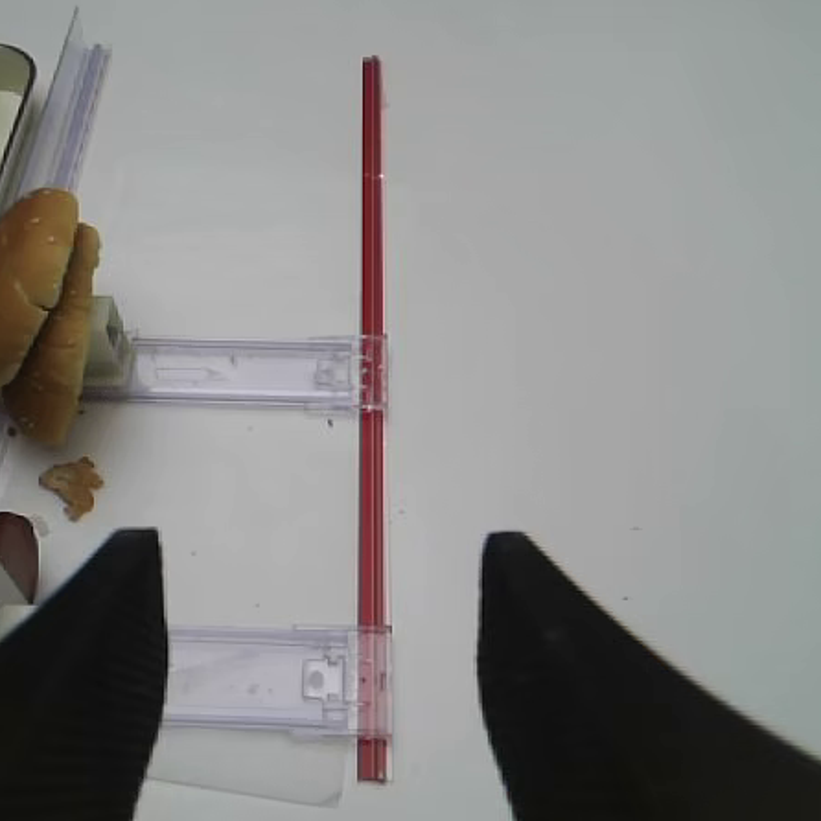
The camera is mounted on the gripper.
Question: What distance lies between the patties and the tips of the gripper? Tell me briefly.
Answer: Distance from the fingertips to the patties: 27.2cm.

Question: What left-right shift would put the TCP in line with the tray stand bun halves? Use a full sentence.
Answer: The lateral shift required before the jaws line up with the tray stand bun halves is 10.4cm to the left.

Question: What forward advance puts the fingertips level with the tray stand bun halves? Use a full sentence.
Answer: The tray stand bun halves lie ahead of the gripper tips, along the gripper axis, by 20.1cm.

